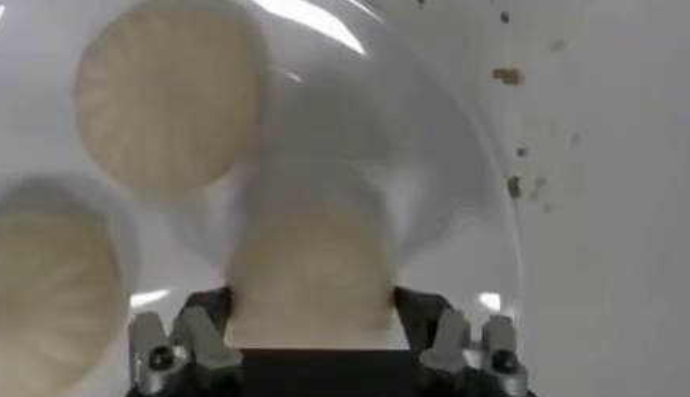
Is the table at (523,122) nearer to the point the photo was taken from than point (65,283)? No
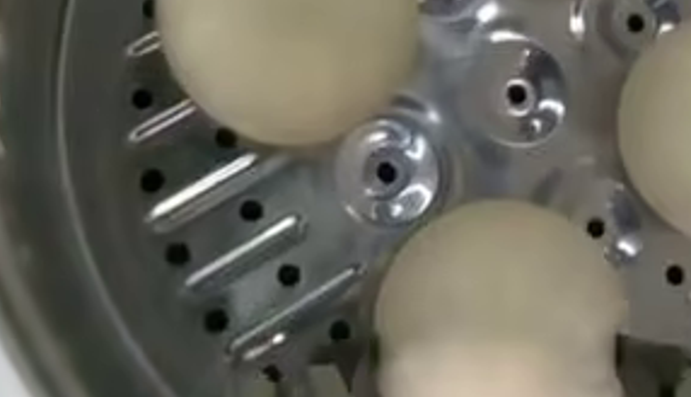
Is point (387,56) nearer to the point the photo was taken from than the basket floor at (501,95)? Yes
